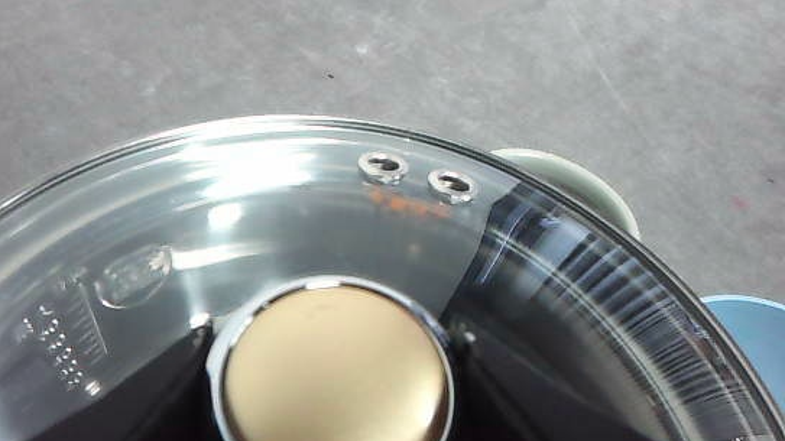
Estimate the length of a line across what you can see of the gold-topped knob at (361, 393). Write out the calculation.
True span: about 3.5 cm
Edges: (223, 393), (448, 393)
Apparent span = 448 - 223 = 225 px
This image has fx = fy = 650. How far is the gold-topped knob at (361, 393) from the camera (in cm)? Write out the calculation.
Depth = focal length * true span / apparent span = 650 * 3.5 / 225 = 10.1 cm
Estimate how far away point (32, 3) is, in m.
0.48
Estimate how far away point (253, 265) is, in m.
0.18
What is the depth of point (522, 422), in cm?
8.9
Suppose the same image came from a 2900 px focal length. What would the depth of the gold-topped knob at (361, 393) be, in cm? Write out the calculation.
Depth = focal length * true span / apparent span = 2900 * 3.5 / 225 = 45.1 cm
